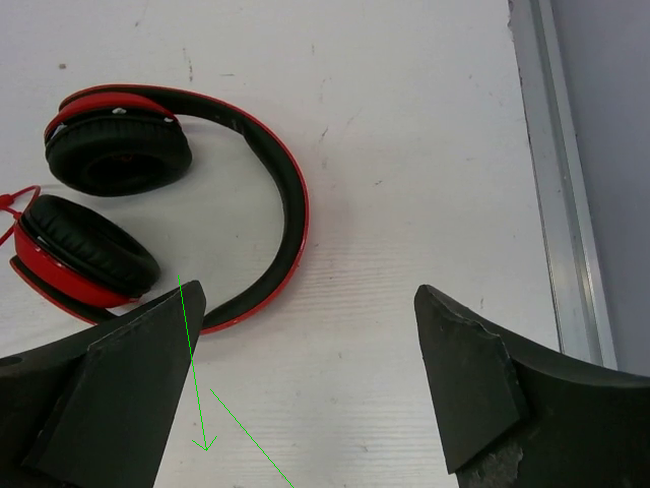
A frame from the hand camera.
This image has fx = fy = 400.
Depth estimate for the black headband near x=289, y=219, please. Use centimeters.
Approx. 28.0 cm.
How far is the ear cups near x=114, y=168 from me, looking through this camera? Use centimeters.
Approx. 28.6 cm.
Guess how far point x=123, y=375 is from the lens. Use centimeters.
Approx. 9.1 cm.
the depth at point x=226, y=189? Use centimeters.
Approx. 31.6 cm.
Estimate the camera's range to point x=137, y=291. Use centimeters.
Approx. 25.7 cm.
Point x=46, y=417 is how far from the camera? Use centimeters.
Approx. 6.6 cm.
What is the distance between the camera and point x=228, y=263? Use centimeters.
Approx. 30.5 cm.
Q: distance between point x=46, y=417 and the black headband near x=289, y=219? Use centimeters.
Approx. 22.2 cm.
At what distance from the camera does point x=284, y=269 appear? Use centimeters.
Approx. 27.2 cm.
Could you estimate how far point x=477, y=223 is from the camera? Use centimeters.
Approx. 30.7 cm.
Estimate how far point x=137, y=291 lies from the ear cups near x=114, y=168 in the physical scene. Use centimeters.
Approx. 9.5 cm.
